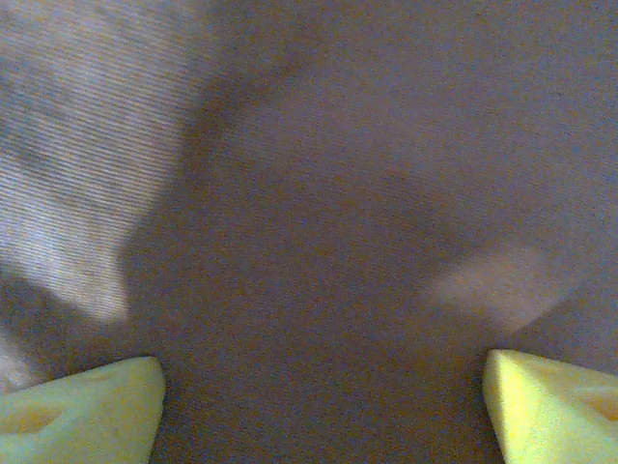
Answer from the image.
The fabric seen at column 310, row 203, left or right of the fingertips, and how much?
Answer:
Left 0.2 cm
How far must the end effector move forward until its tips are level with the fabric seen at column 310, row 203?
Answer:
1.6 cm
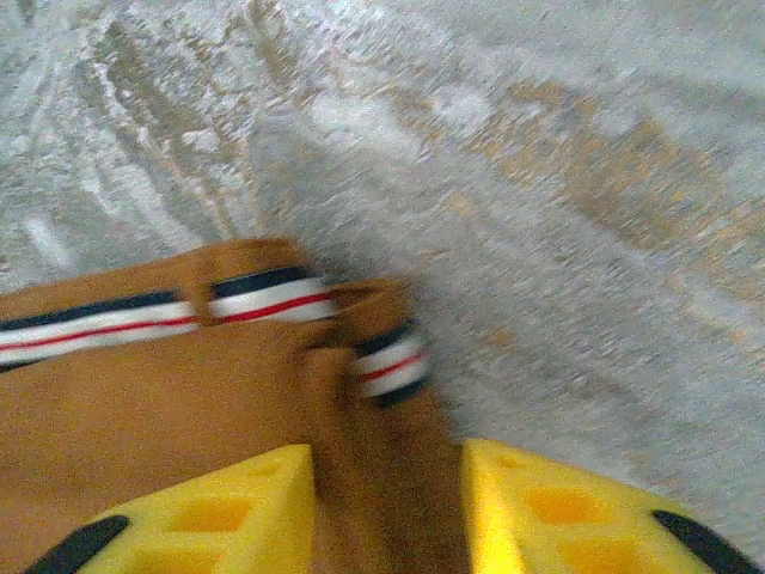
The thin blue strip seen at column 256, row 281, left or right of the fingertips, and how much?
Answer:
Left 3.7 cm
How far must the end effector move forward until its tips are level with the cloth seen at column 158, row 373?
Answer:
4.6 cm
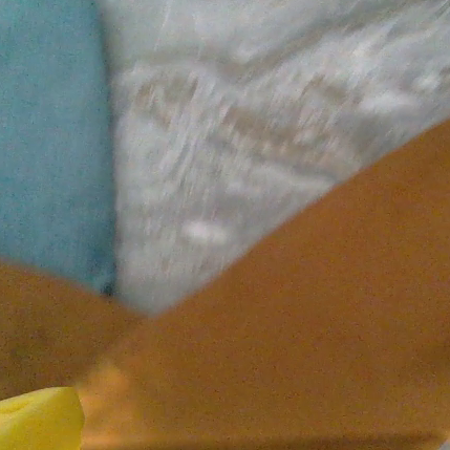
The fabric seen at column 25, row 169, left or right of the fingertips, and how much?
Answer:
Left 17.2 cm
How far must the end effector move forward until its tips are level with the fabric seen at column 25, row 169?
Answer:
19.9 cm
